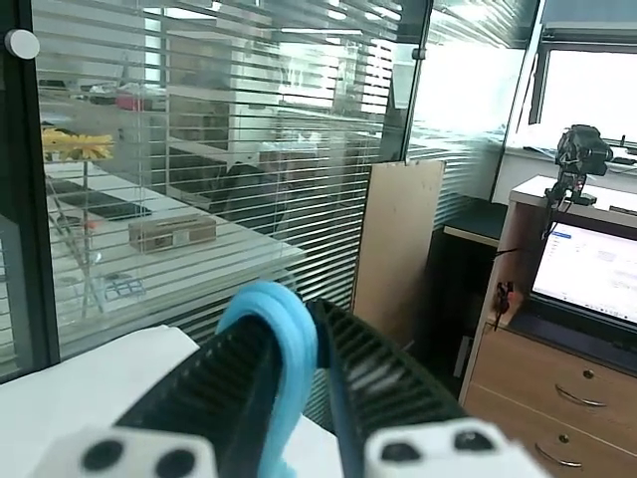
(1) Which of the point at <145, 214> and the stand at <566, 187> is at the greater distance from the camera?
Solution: The stand at <566, 187> is farther.
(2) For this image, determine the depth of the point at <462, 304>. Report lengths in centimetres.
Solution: Around 202.5 cm.
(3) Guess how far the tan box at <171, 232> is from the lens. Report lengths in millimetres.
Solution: It's 821 mm away.
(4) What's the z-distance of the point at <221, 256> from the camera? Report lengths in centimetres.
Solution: That's 93.0 cm.
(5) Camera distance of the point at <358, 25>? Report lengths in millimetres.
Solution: It's about 1086 mm away.
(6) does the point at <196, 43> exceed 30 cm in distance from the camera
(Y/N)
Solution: Y.
